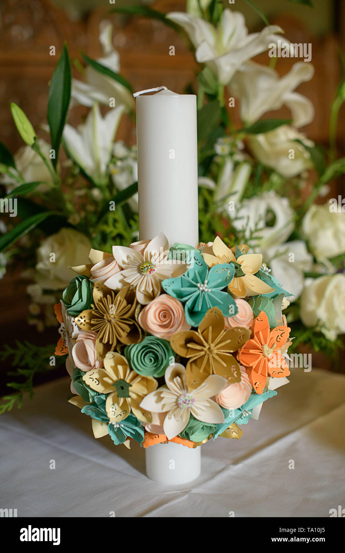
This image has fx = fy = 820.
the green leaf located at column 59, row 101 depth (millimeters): 1132
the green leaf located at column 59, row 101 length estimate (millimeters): 170
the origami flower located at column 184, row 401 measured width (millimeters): 87
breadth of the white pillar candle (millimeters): 66
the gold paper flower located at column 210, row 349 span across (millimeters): 73
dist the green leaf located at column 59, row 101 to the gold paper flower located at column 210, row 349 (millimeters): 465
